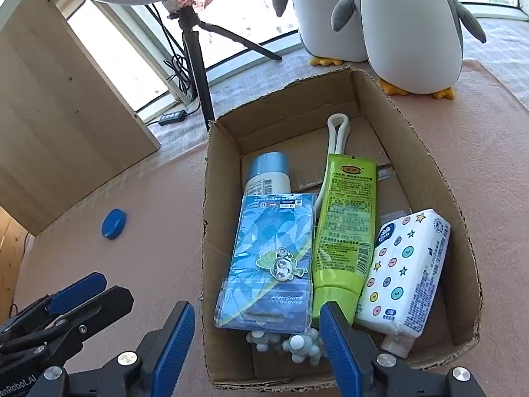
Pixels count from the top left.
(1) Turning the photo upside down by spinning it 180 degrees, on which side would the white tissue pack appear, right or left?
Solution: left
(2) A person stands across from the camera looking straight at it. To that person, is the white tissue pack on the right or left side of the blue packet at (267, 285)?
Solution: left
(3) Which image half, right or left, should the arm drop a lid in so it is on the other side from the green tube?
Solution: left
(4) If you stood beside the camera facing the same way as the lens, which side is the green tube on, right or left?
Solution: right
(5) If you crop this photo from the top edge downward, is the white tissue pack the last of the two to be cut away, compared with the green tube?
Solution: yes
